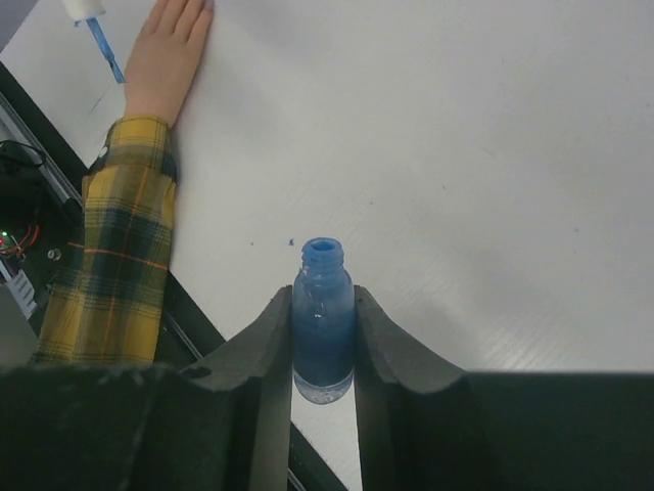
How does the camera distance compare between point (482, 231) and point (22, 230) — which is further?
point (22, 230)

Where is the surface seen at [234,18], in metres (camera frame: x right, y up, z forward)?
(-0.098, 0.243, 0.414)

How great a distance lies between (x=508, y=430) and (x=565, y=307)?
0.286 metres

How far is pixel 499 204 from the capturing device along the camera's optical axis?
0.301 meters

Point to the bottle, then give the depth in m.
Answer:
(324, 307), 0.113 m

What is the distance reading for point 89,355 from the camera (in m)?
0.330

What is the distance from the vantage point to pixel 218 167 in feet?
1.282

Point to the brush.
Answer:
(104, 49)

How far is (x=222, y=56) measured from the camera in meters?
0.412

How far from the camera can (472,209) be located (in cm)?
30.7

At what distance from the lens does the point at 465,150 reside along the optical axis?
0.316m

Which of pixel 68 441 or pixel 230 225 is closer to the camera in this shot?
pixel 68 441

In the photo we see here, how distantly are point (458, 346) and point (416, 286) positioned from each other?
5.3cm

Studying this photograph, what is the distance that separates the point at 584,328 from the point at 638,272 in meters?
0.051

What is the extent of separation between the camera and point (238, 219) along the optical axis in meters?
0.373

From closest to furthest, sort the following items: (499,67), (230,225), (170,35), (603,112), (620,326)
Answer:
(620,326) → (603,112) → (499,67) → (230,225) → (170,35)

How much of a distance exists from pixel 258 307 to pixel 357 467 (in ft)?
0.498

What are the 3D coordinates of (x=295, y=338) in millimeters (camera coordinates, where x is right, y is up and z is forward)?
(-10, -26, 120)

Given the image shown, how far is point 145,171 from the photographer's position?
0.364 m
